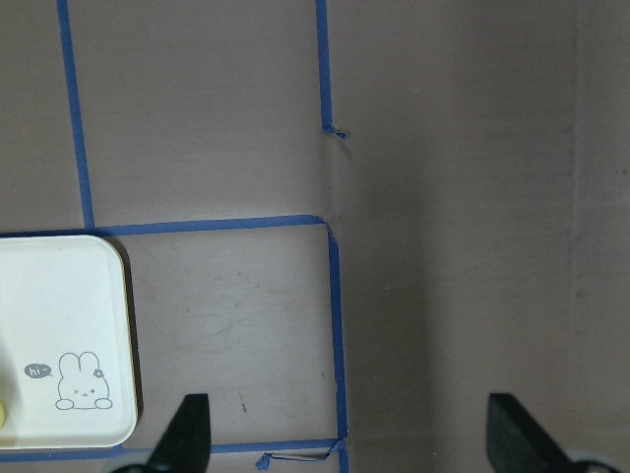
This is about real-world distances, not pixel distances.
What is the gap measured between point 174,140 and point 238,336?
0.206 meters

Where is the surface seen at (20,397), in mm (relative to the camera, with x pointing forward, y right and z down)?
(478, -313, 167)

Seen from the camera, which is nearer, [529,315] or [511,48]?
[511,48]

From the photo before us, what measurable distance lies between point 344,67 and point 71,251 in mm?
323

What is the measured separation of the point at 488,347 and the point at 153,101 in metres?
0.414

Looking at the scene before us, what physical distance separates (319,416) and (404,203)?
239 millimetres

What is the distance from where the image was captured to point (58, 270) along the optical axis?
45.8 centimetres

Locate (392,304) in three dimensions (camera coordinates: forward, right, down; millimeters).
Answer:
(465, 76, 68)

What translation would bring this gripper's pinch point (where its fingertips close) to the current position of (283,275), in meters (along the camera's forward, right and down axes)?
(0.300, -0.047, -0.020)

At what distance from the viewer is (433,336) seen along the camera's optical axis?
1.539 ft

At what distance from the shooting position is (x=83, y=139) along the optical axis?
441 millimetres

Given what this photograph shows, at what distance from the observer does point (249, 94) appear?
43.5 cm

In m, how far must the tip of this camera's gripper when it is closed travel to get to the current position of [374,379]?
0.332

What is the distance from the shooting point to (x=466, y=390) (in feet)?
1.567

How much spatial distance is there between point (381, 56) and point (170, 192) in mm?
241

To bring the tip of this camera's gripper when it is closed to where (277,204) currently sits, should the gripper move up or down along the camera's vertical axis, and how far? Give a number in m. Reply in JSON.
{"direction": "up", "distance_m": 0.091}

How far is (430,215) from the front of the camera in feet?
1.480

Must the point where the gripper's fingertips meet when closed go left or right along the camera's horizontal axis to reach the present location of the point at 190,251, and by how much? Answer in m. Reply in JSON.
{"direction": "left", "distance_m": 0.139}

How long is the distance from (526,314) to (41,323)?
0.495 meters

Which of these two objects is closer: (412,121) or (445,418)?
(412,121)

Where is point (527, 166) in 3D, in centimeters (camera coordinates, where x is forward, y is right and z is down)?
(44.4, 20.4, -7.0)

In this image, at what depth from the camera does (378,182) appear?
1.465ft

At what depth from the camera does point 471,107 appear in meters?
0.436

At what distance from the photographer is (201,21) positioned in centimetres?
42.5
